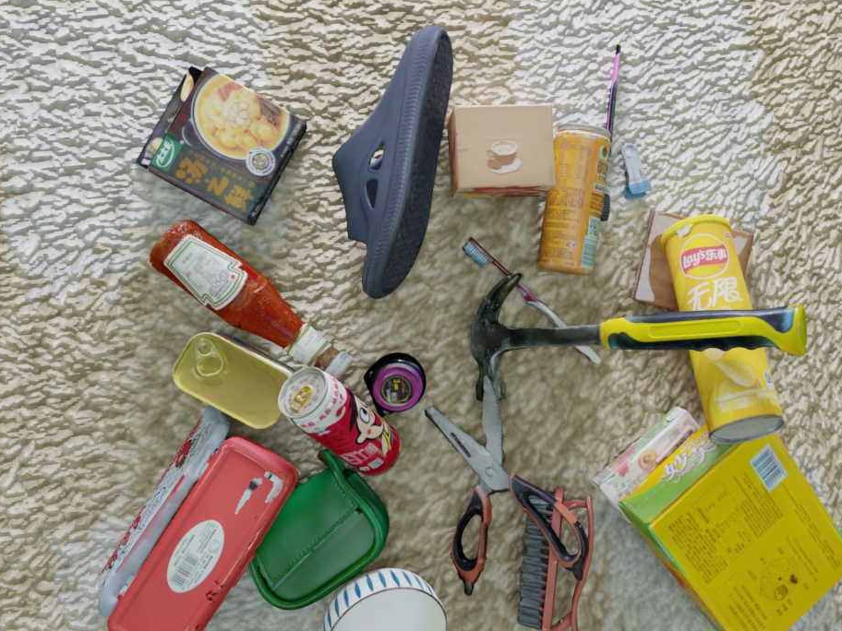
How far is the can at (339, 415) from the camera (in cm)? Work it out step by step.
Edges: (286, 380), (394, 464)
True size across the line of sight ≈ 12.6 cm
Size in pixels = √((394 − 286)² + (464 − 380)²) = 137 px
Focal length ≈ 850 px
Distance = focal length × true size ÷ size in pixels = 850 × 12.6 ÷ 137 = 78.2 cm
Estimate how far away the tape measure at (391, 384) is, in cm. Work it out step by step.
Edges: (369, 394), (424, 370)
True size across the line of sight ≈ 5.9 cm
Size in pixels = √((424 − 369)² + (394 − 370)²) = 60 px
Distance = focal length × true size ÷ size in pixels = 850 × 5.9 ÷ 60 = 83.6 cm
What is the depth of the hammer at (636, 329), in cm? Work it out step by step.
Edges: (471, 354), (804, 308)
True size across the line of sight ≈ 31.1 cm
Size in pixels = √((804 − 471)² + (354 − 308)²) = 336 px
Distance = focal length × true size ÷ size in pixels = 850 × 31.1 ÷ 336 = 78.7 cm
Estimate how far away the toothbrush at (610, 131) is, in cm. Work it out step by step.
Edges: (615, 47), (603, 221)
True size across the line of sight ≈ 18.2 cm
Size in pixels = √((615 − 603)² + (221 − 47)²) = 174 px
Distance = focal length × true size ÷ size in pixels = 850 × 18.2 ÷ 174 = 88.9 cm
